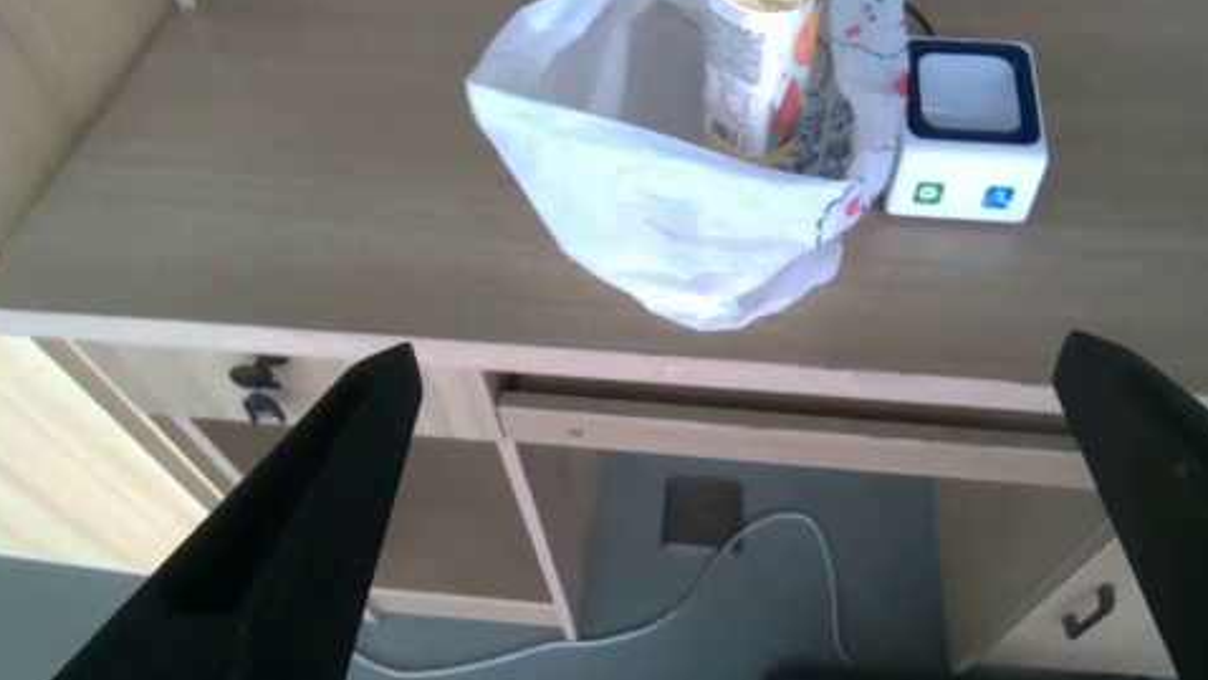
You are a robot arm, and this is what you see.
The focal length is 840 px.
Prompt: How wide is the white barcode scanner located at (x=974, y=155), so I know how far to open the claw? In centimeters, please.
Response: 8.7

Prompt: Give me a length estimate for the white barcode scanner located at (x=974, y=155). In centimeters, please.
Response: 12.2

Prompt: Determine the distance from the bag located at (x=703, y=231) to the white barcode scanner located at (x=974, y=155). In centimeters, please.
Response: 19.1

